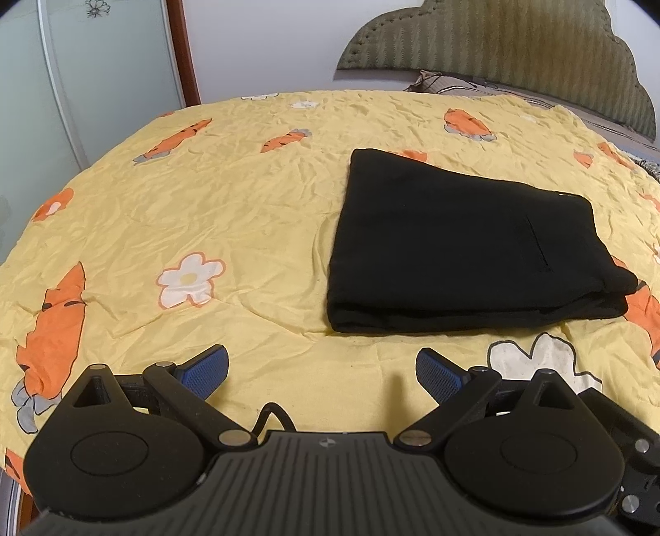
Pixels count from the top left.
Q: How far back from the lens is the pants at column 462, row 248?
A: 22.6 centimeters
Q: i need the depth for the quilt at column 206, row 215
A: 31.6 centimeters
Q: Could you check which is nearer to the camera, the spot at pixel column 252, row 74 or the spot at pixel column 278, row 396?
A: the spot at pixel column 278, row 396
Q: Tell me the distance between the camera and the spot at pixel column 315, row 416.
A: 16.3 centimeters
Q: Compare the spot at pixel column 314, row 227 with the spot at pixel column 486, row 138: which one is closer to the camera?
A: the spot at pixel column 314, row 227
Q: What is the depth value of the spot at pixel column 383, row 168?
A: 30.8 centimeters
